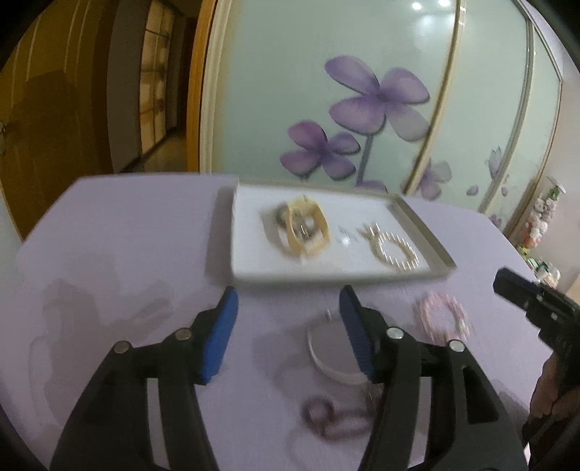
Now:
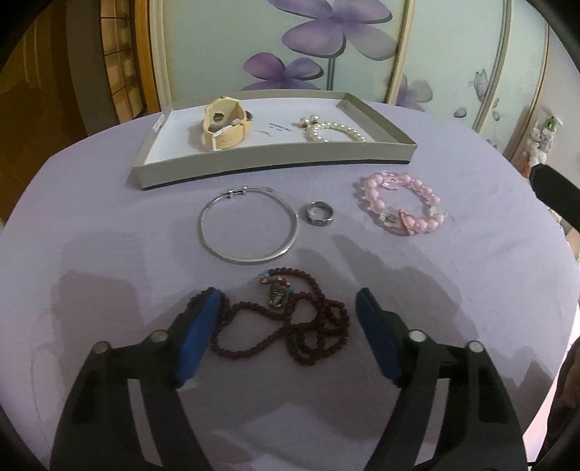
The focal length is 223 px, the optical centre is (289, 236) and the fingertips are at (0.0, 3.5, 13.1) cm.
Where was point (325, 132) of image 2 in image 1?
[387, 246]
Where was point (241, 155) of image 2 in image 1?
[327, 274]
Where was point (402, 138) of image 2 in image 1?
[446, 259]
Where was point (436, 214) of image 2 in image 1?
[464, 328]
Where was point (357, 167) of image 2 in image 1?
[412, 287]
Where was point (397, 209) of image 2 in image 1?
[440, 328]
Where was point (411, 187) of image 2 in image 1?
[450, 306]
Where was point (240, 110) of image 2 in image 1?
[320, 216]
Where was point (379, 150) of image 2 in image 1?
[430, 272]
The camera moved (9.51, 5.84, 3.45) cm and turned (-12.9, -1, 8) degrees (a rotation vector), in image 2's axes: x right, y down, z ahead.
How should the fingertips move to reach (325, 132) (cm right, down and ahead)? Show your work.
Match in image 1: (387, 246)
Lens distortion: small
Without the rotation = (387, 246) rotated by (12.9, 1, -8) degrees = (391, 181)
Parallax in x = 391 − 325 = 66 px
Pixels from centre = 391 − 289 = 102 px
Depth = (focal length × move right − pixels from centre × move ahead) / parallax = (223 × 9.51 − 102 × 3.45) / 66 = (2120.73 − 351.9) / 66 = 1768.83 / 66 = 26.8 cm
Right of the camera ≈ 4.7 cm
Down from the camera ≈ -13.7 cm
Offset = (right, down, depth) − fingertips = (4.7, -13.7, 26.8) − (0.0, 3.5, 13.1) = (4.7, -17.2, 13.7) cm
Between the fingers? no
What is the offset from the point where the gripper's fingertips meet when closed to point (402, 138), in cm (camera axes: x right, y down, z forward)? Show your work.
Match in image 1: (446, 259)
Lens distortion: too large to triangulate
Estimated depth ≈ 23.7 cm
Right of the camera ≈ 14.2 cm
Down from the camera ≈ -12.3 cm
Offset = (right, down, depth) − fingertips = (14.2, -12.3, 23.7) − (0.0, 3.5, 13.1) = (14.2, -15.8, 10.6) cm
Between the fingers? no
